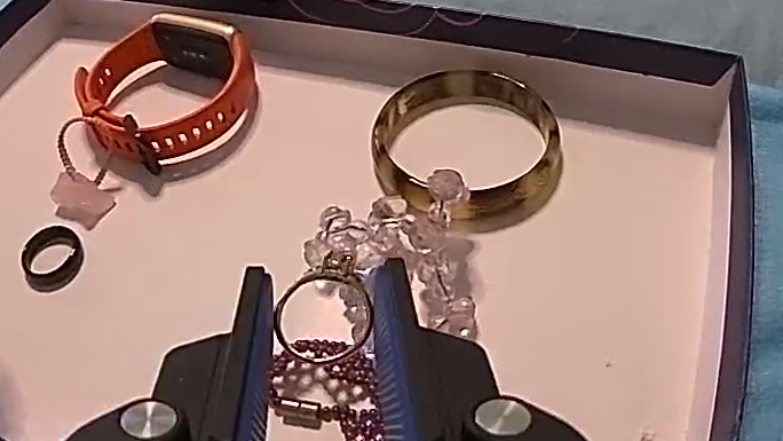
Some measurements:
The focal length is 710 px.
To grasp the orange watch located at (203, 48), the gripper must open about 0.064 m.
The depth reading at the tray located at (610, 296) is 0.181 m.
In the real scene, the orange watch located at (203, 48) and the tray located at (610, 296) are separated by 0.171 m, point to point.
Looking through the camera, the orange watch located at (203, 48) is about 0.267 m away.
